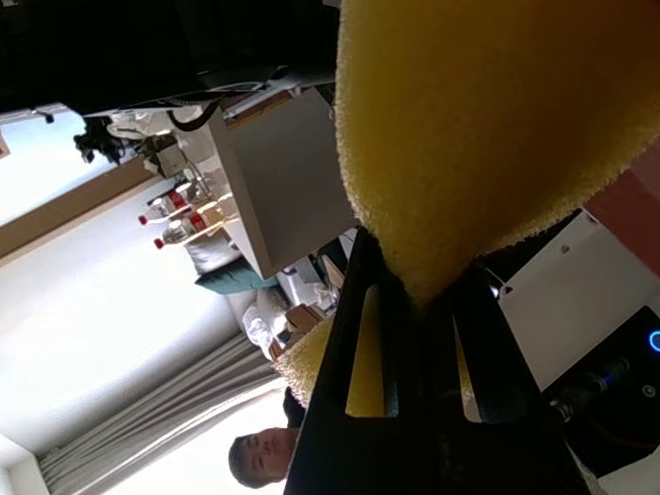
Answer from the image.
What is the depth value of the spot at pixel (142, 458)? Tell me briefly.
4.55 metres or so.
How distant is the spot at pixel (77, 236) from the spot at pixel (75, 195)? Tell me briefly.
Around 0.26 metres.
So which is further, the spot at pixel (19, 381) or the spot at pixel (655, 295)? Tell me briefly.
The spot at pixel (19, 381), I'd say.
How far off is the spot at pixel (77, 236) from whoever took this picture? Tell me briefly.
3.64 metres or so.
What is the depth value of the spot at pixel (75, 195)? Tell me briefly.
It's about 3.69 metres away.
